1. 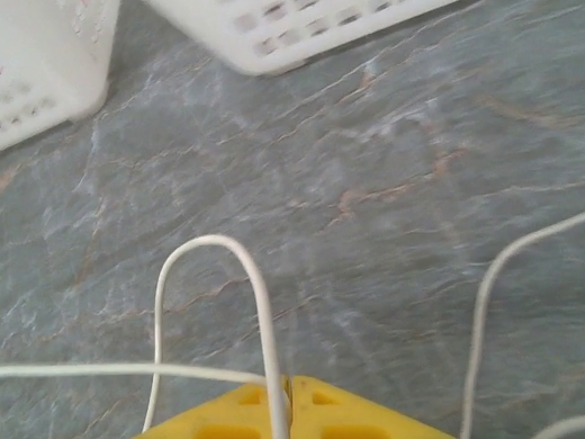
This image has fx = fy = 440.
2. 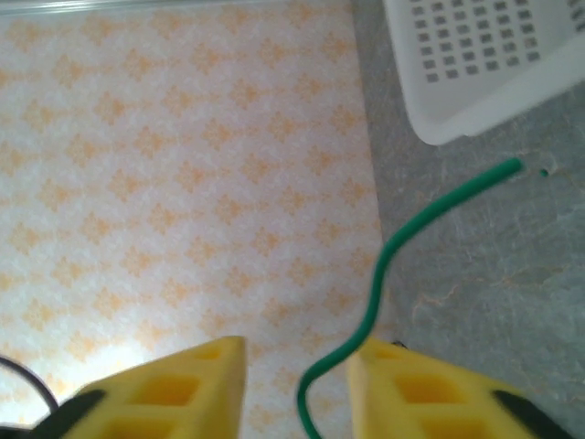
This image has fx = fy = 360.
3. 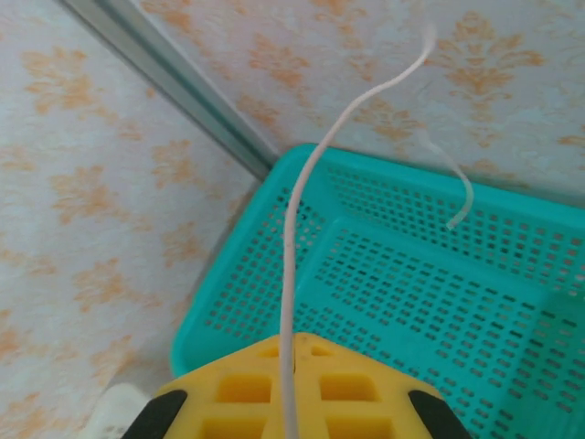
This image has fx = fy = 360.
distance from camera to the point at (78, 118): 0.303 m
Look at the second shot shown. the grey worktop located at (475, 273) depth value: 0.393 m
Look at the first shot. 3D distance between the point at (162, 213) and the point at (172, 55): 0.096 m
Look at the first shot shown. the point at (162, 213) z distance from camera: 0.170 m
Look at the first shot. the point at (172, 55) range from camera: 0.223 m
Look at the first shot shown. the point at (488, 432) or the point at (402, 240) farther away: the point at (402, 240)
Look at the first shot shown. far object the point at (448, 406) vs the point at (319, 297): the point at (319, 297)
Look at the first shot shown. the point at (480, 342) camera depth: 0.105 m
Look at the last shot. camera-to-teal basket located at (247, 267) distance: 0.376 m
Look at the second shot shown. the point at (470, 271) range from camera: 0.402 m
